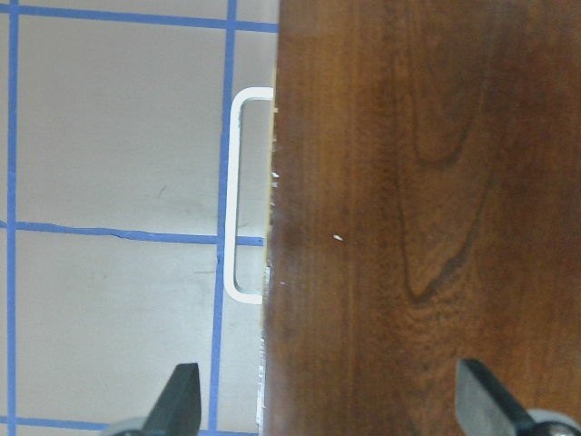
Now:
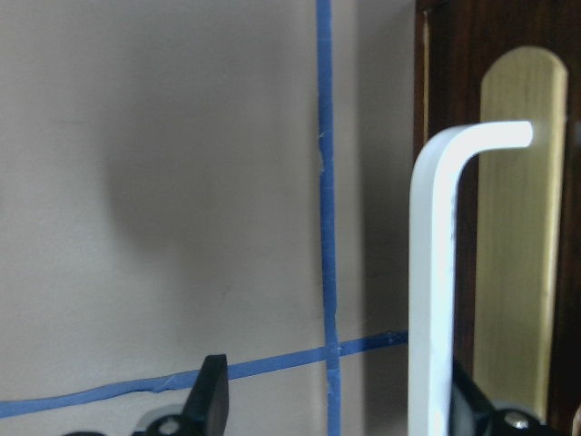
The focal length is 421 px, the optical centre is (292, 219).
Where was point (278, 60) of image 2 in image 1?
[202, 69]
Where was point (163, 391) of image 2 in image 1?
[123, 238]
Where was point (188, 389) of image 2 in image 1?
[136, 240]
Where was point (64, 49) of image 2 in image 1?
[99, 60]
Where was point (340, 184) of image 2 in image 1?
[234, 141]
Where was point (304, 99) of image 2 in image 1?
[216, 91]
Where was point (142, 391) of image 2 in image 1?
[114, 236]
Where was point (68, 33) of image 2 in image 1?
[102, 52]
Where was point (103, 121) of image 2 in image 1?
[112, 94]
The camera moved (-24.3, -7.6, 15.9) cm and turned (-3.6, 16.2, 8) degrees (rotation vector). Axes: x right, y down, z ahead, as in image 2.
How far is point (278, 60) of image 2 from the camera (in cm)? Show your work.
Match in image 1: (202, 69)
Lens distortion: small
Without the rotation = (202, 69) rotated by (3.6, -16.2, -8) degrees = (35, 43)
Shift in x = 35 - 278 = -243 px
Pixels from centre = 35 - 292 = -257 px
Depth = (focal length * move right - pixels from centre * move ahead) / shift = (421 * (-24.3) - (-257) * 15.9) / (-243) = (-10230.3 - (-4086.3)) / (-243) = -6144 / (-243) = 25.3 cm
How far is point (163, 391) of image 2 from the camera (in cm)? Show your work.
Match in image 1: (123, 238)
Lens distortion: small
Without the rotation = (123, 238) rotated by (3.6, -16.2, -8) degrees = (-33, 249)
Shift in x = -33 - 163 = -196 px
Pixels from centre = -33 - 292 = -325 px
Depth = (focal length * move right - pixels from centre * move ahead) / shift = (421 * (-24.3) - (-325) * 15.9) / (-196) = (-10230.3 - (-5167.5)) / (-196) = -5062.8 / (-196) = 25.8 cm
